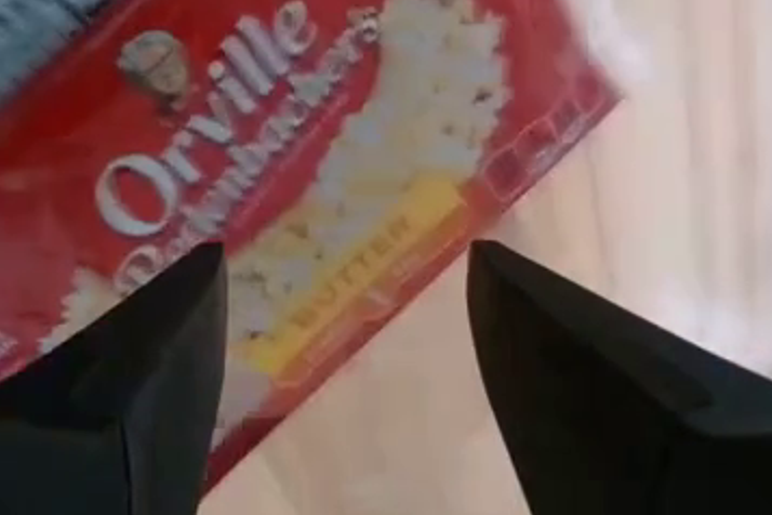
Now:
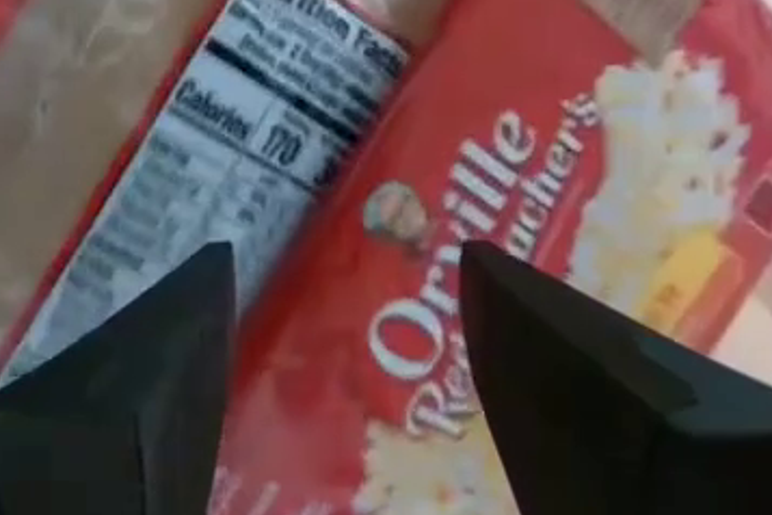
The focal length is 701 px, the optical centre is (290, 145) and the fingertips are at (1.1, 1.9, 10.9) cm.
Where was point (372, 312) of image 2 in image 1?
[107, 159]
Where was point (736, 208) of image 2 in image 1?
[479, 166]
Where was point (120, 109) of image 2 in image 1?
out of view
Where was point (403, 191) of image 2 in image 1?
[169, 45]
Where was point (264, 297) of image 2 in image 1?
[0, 116]
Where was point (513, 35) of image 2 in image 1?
out of view
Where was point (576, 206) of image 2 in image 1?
[337, 116]
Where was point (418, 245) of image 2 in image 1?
[171, 104]
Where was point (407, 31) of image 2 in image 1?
out of view
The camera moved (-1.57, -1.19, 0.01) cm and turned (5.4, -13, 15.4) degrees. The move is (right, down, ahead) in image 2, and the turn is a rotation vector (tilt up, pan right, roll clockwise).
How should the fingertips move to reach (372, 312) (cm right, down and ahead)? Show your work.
Same point in image 1: (107, 159)
Lens distortion: small
With the camera's turn undone = (107, 159) rotated by (-5.4, 13, -15.4) degrees = (286, 250)
Parallax in x = 286 - 372 = -86 px
Pixels from centre = 286 - 290 = -4 px
Depth = (focal length * move right - pixels from centre * move ahead) / parallax = (701 * (-1.57) - (-4) * 0.01) / (-86) = (-1100.57 - (-0.04)) / (-86) = -1100.53 / (-86) = 12.8 cm
Right of the camera = (x - centre x) * depth / focal length = (372 - 290) * 12.8 / 701 = 1.5 cm
Down from the camera = (y - centre y) * depth / focal length = (312 - 145) * 12.8 / 701 = 3.0 cm
From the fingertips = (right, down, depth) - fingertips = (1.5, 3.0, 12.8) - (1.1, 1.9, 10.9) = (0.4, 1.1, 1.9) cm
Between the fingers? maybe
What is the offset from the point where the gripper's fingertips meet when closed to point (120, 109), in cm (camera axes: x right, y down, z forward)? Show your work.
Same point in image 1: out of view, so can't triangulate
Depth by eye ≈ 11.3 cm
Right of the camera = (x - centre x) * depth / focal length = (120 - 290) * 11.3 / 701 = -2.7 cm
Down from the camera = (y - centre y) * depth / focal length = (109 - 145) * 11.3 / 701 = -0.6 cm
From the fingertips = (right, down, depth) - fingertips = (-2.7, -0.6, 11.3) - (1.1, 1.9, 10.9) = (-3.8, -2.5, 0.4) cm
Between the fingers? no
